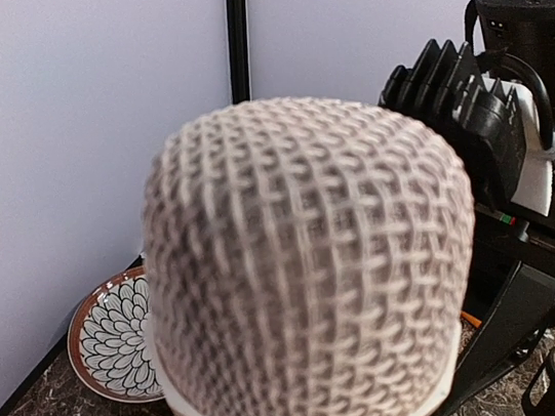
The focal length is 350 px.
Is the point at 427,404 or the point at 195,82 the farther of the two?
the point at 195,82

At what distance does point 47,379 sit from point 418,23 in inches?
31.16

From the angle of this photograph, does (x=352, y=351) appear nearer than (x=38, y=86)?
Yes

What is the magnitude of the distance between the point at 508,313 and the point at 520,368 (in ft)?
1.12

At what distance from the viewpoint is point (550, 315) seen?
0.10 meters

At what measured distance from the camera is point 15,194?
0.32 m

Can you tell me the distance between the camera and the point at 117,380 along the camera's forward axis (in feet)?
1.08

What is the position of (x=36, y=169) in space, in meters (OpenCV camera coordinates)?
(-0.283, -0.047, 0.345)

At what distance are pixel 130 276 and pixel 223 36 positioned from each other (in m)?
0.49

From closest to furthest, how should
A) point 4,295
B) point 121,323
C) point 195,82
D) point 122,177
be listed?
point 4,295 → point 121,323 → point 122,177 → point 195,82

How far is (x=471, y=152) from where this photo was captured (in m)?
0.08

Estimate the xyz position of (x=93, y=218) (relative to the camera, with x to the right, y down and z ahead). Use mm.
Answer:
(-256, 13, 446)

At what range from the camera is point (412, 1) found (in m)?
0.52

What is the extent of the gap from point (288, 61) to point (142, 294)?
0.52 m

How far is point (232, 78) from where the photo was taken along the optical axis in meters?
0.72

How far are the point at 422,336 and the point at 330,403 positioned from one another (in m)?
0.02

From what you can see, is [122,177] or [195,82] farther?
[195,82]

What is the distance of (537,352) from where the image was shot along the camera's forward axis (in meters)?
0.34

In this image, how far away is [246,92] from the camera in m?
0.74

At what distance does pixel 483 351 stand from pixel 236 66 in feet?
2.35

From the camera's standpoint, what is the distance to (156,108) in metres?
0.53

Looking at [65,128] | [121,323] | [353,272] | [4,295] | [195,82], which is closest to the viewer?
[353,272]

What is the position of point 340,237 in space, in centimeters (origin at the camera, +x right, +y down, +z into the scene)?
(0.8, 0.4, 4.6)
